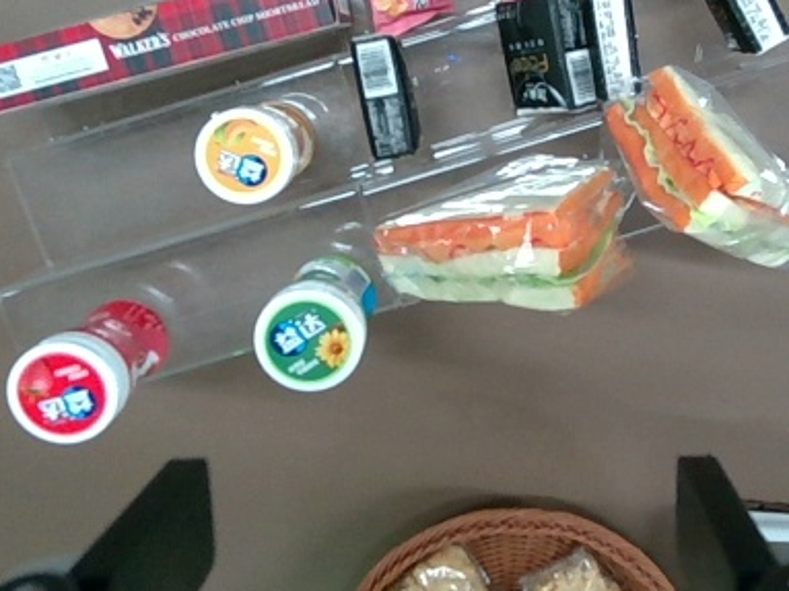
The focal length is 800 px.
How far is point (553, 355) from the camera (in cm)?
65.3
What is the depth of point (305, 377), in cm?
40.5
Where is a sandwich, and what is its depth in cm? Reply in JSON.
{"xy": [707, 169], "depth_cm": 38.6}
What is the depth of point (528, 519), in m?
0.618
